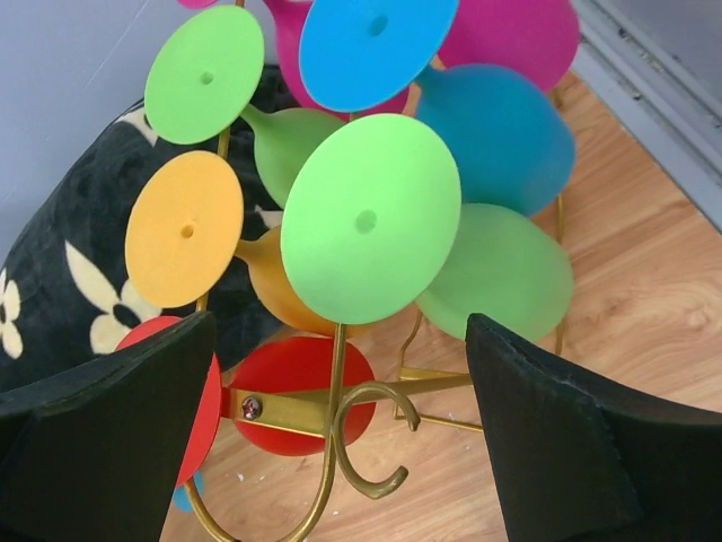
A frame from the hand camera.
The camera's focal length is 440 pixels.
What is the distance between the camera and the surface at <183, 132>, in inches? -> 8.3
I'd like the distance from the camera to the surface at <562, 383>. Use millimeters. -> 86
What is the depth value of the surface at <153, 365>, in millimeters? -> 105
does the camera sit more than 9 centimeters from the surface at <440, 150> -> Yes.
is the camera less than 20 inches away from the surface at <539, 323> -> Yes.
